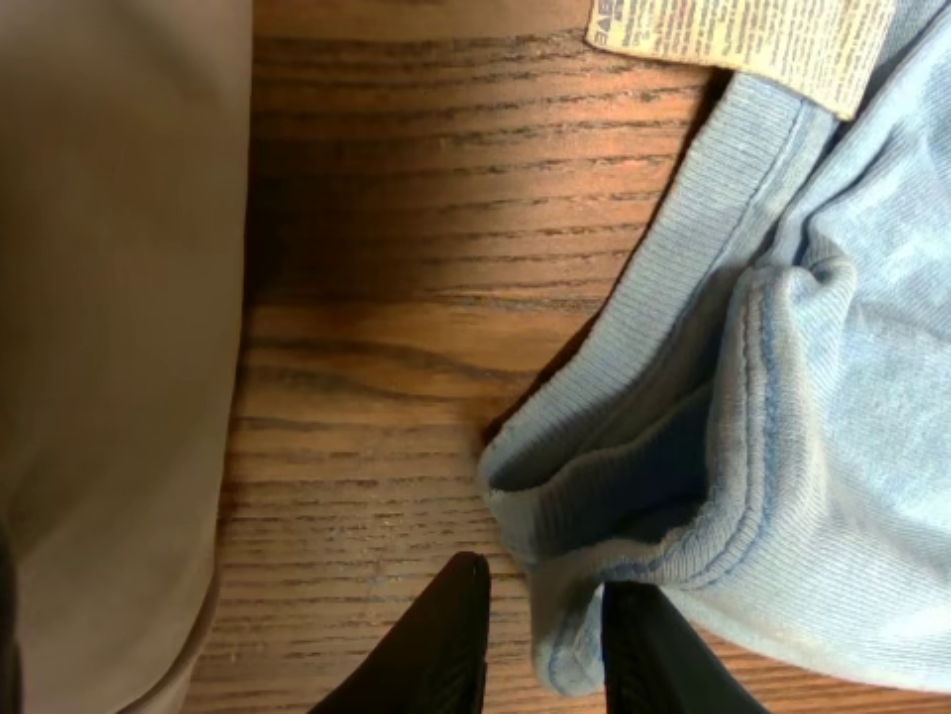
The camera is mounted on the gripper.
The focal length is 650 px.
As seen in the frame, on which horizontal side of the cloth at x=846, y=439 are the fingertips?

left

If the beige garment at x=102, y=82 were pushed to the cloth at x=846, y=439, would it move closer to the viewer or farther from the viewer?

farther

Looking at this image, is the beige garment at x=102, y=82 placed to the right or the left of the cloth at x=846, y=439?

left

Tell me if the beige garment at x=102, y=82 is up or down from the cloth at x=846, y=439 in this photo.

up

